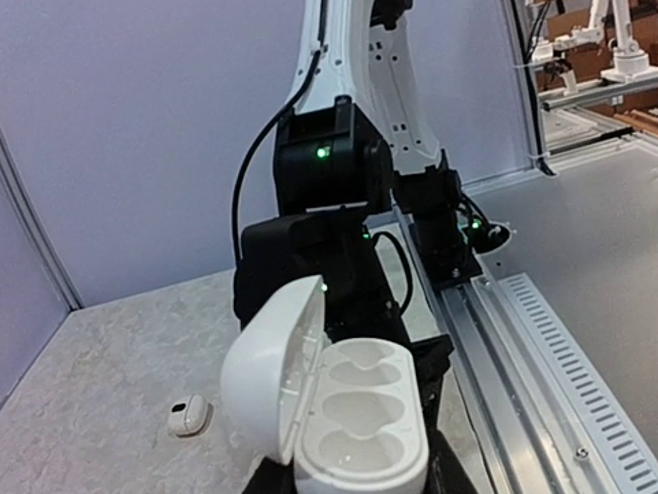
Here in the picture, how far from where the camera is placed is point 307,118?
13.29 inches

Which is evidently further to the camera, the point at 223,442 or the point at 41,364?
the point at 41,364

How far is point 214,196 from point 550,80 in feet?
3.027

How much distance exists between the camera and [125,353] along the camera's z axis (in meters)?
0.679

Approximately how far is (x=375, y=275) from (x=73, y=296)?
870 millimetres

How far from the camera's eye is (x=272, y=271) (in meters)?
0.269

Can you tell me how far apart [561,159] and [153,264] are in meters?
0.844

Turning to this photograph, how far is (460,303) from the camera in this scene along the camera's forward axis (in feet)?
1.803

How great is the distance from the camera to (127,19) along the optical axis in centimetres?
70.9

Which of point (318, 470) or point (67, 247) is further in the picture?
point (67, 247)

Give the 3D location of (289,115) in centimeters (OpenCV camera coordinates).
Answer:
(-3.1, -10.0, 34.7)

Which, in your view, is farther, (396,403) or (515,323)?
(515,323)

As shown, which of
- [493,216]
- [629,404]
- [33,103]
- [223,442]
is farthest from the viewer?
[33,103]

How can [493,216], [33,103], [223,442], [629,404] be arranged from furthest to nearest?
[33,103], [493,216], [223,442], [629,404]

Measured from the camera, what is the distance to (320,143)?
325 millimetres

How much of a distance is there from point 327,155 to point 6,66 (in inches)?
32.43

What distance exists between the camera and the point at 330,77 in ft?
1.117

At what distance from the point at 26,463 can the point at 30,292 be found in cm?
44.7

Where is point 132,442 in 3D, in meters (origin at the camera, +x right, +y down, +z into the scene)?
(-0.235, 0.235, 0.491)

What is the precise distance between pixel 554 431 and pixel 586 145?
27.58 inches

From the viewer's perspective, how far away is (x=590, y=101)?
1.093m

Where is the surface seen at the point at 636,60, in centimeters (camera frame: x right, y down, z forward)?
(87.9, -52.1, 105.2)

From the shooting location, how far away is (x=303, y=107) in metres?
0.344
